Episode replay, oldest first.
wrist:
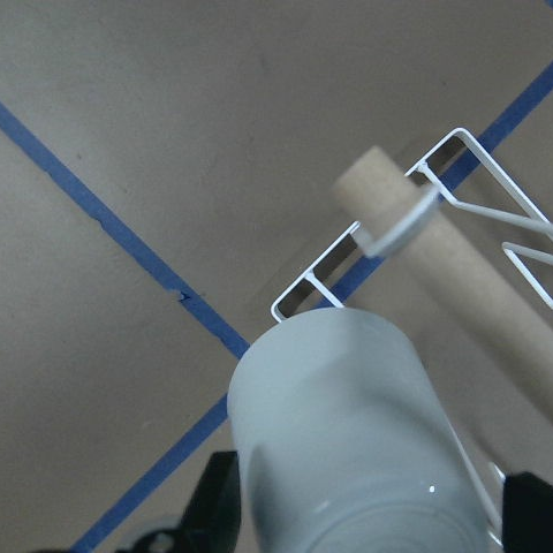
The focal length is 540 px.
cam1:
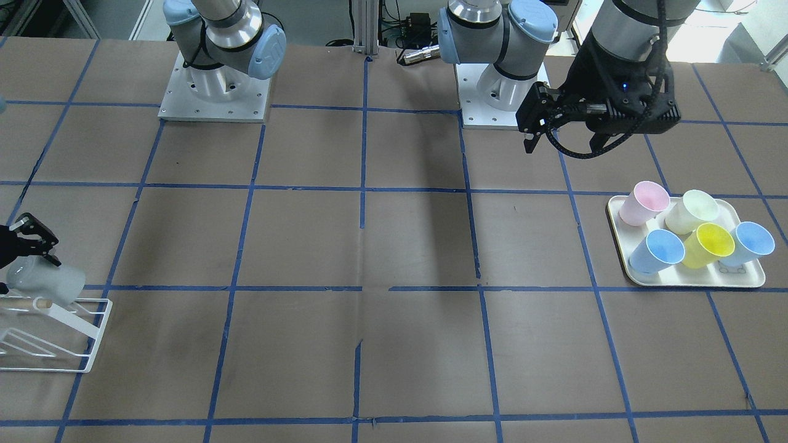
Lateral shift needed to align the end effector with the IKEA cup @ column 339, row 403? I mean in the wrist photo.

left by 0.9 cm

